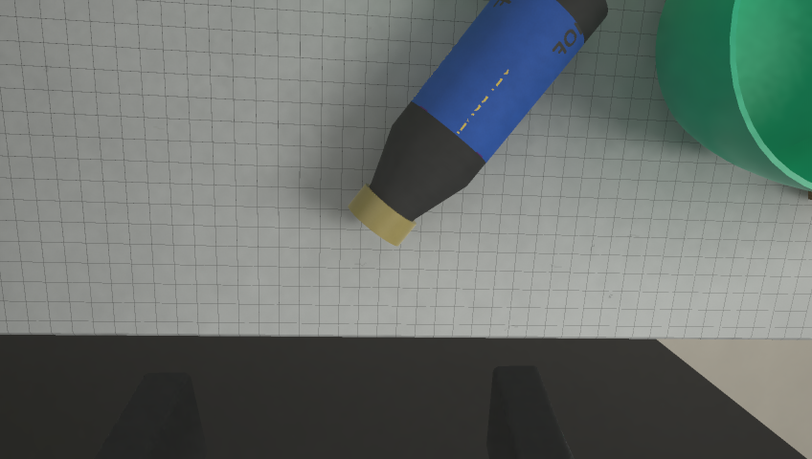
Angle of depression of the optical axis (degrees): 76°
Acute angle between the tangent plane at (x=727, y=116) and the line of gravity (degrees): 2°
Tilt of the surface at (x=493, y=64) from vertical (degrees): 72°
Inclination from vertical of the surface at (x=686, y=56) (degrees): 7°
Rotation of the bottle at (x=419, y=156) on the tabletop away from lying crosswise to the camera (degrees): 51°
